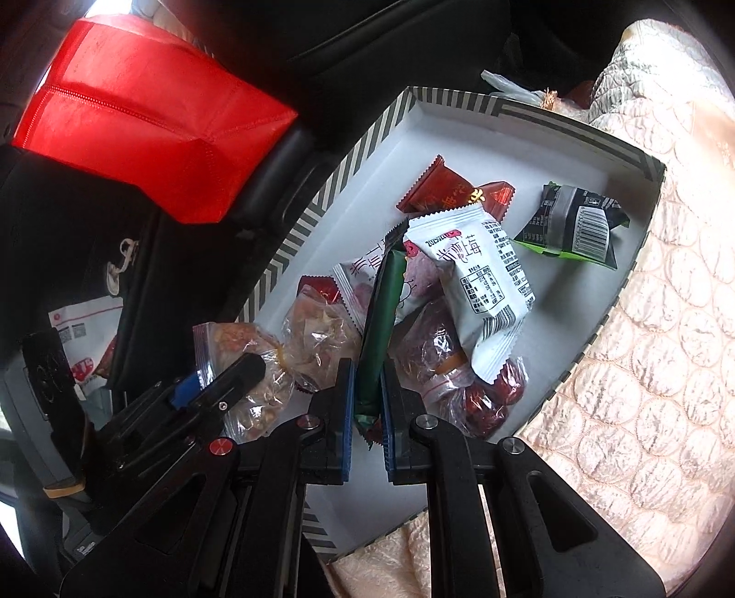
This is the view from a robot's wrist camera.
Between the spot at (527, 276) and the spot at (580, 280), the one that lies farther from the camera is the spot at (527, 276).
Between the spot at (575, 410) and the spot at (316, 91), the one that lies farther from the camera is the spot at (316, 91).
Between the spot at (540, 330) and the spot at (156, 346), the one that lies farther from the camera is the spot at (156, 346).
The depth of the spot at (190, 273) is 15.9 inches.
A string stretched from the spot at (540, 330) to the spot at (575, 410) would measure 2.0 inches.
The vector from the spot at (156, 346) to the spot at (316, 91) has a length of 18.3 inches.
